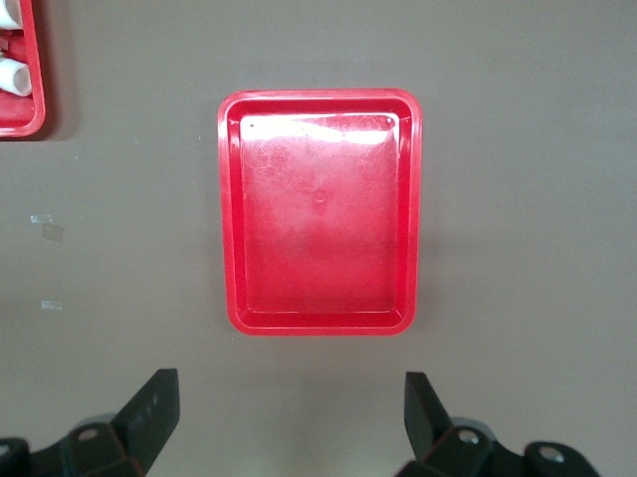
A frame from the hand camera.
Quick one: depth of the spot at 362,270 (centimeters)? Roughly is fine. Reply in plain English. 56 centimetres, roughly.
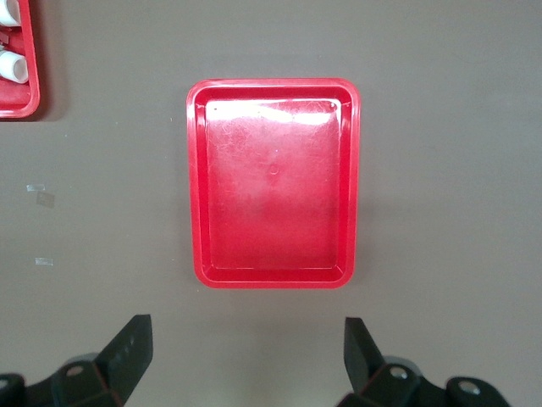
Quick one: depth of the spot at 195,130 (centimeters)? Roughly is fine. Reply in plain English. 50 centimetres, roughly.
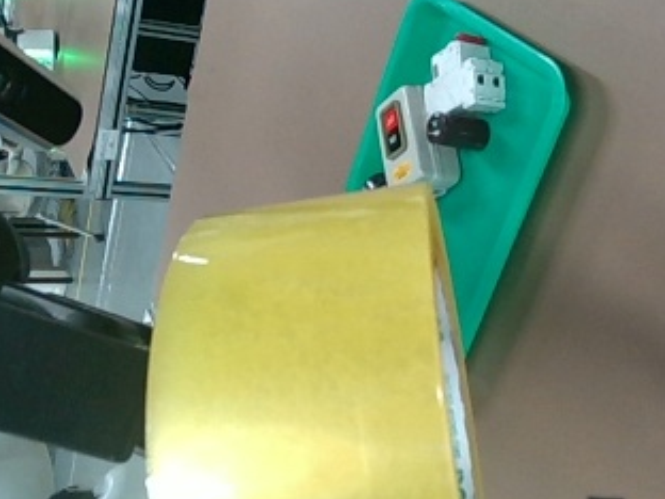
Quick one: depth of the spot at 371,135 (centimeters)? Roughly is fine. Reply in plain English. 90 centimetres, roughly.
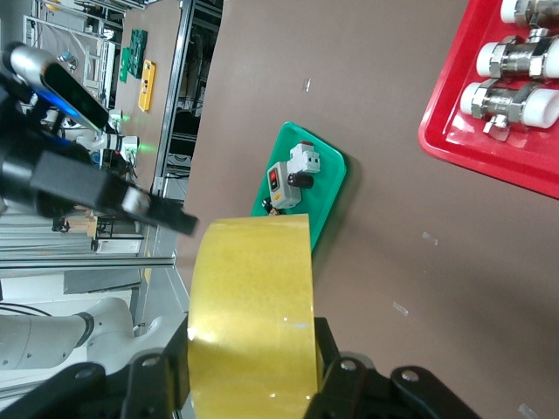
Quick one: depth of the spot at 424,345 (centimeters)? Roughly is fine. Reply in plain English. 51 centimetres, roughly.
